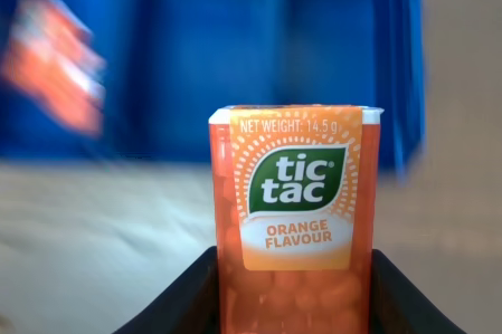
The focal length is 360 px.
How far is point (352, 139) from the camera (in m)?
0.077
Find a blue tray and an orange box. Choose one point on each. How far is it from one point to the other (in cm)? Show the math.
Blue tray: at (244, 20), depth ≈ 31.9 cm
Orange box: at (293, 153), depth ≈ 7.6 cm
Offset in the image plane ≈ 11.4 cm
Depth offset = 31.9 - 7.6 = 24.3 cm
Straight-line distance = √(offset in the image plane² + depth offset²) = √(11.4² + 24.3²) = 26.8 cm
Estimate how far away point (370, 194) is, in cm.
8.0
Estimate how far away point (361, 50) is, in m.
0.319
